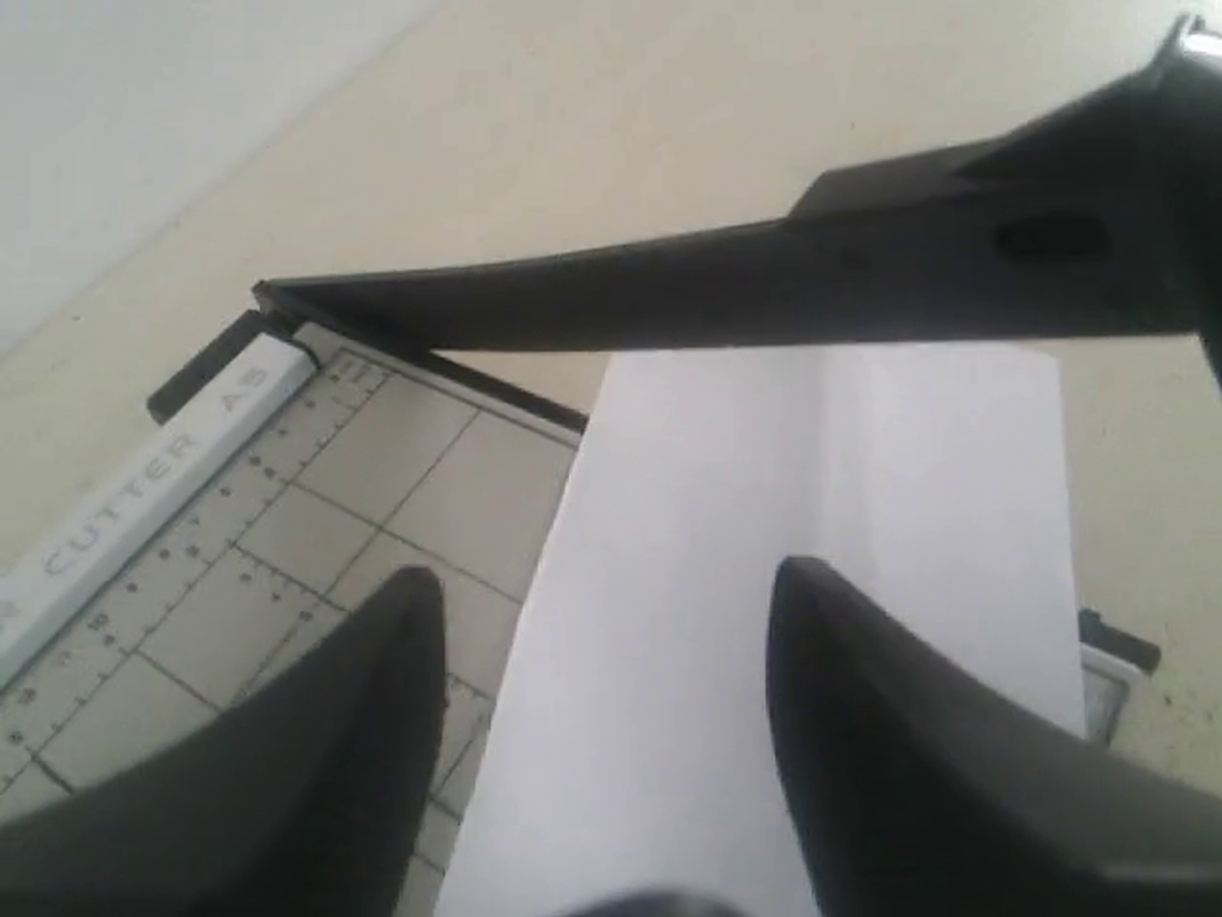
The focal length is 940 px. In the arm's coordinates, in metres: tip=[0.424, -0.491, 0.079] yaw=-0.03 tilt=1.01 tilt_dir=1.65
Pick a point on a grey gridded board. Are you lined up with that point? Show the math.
Grey gridded board: pixel (230, 572)
Spot straight below the gripper: (670, 799)
Gap right in the image: about -0.101 m
Gap up in the image: about 0.056 m
Image right, in the arm's axes = (cos(yaw), sin(yaw)) = (cos(-0.03), sin(-0.03)) = (1.000, -0.030)
Image up, in the arm's axes = (-sin(yaw), cos(yaw)) = (0.030, 1.000)
Move = gap right * image right + gap up * image up = -0.101 * (1.000, -0.030) + 0.056 * (0.030, 1.000) = (-0.099, 0.059) m
New position = tip + move = (0.424, -0.491) + (-0.099, 0.059) = (0.325, -0.432) m
Distance to move = sqrt((-0.099)^2 + 0.059^2) = 0.115 m
Lined up (within 0.02 m)? 0.115 >= 0.02, so no
